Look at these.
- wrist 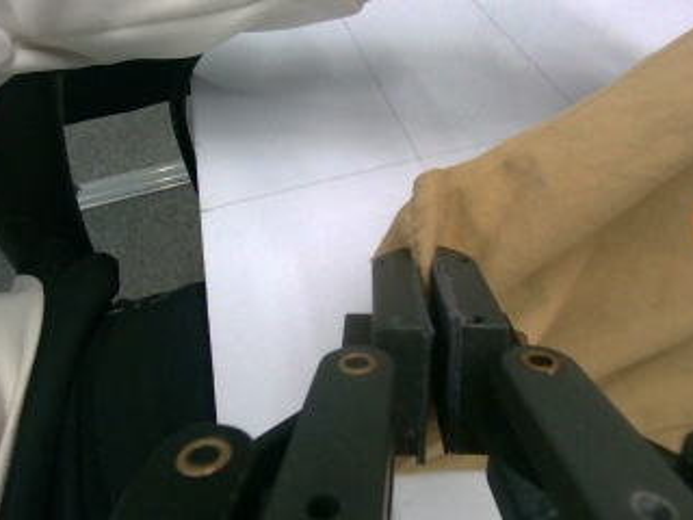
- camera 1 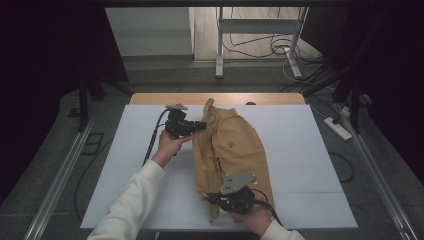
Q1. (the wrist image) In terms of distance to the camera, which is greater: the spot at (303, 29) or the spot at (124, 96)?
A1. The spot at (124, 96).

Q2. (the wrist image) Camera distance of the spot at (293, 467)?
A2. 5.1 cm.

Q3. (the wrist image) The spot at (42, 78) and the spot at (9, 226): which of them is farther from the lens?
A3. The spot at (9, 226).

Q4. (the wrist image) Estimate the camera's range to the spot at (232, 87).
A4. 28.7 cm.

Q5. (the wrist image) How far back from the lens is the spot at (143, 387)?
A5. 25.6 cm.

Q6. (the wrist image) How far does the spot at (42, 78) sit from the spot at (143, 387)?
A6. 17.1 cm.

